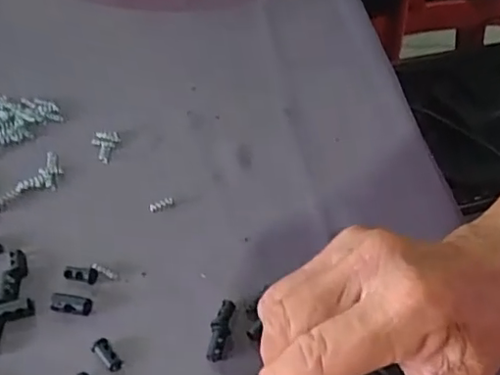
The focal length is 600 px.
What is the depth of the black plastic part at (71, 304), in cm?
29.8
